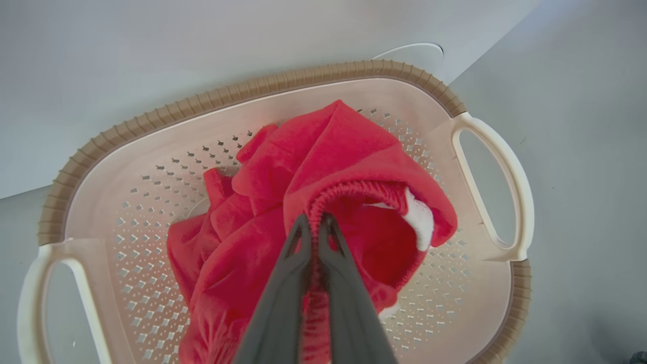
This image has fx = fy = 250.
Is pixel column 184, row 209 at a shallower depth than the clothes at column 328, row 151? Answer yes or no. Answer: no
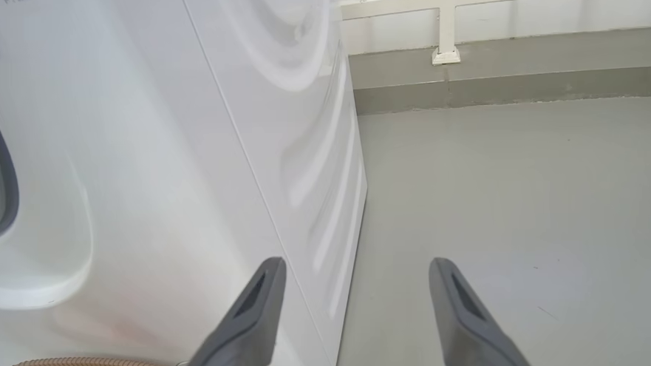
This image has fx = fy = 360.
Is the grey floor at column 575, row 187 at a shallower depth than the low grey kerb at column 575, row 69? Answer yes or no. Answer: yes
